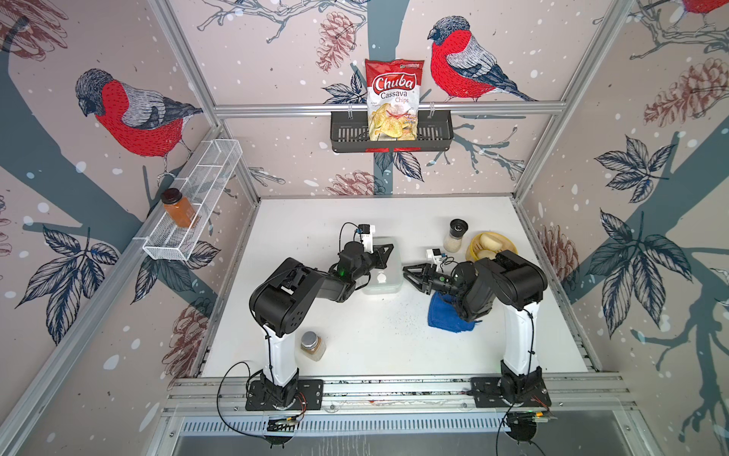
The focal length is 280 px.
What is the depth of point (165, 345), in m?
0.74
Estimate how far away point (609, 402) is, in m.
0.74
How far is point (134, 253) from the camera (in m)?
0.61
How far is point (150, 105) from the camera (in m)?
0.72
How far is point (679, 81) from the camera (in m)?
0.61
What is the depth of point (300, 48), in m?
0.83
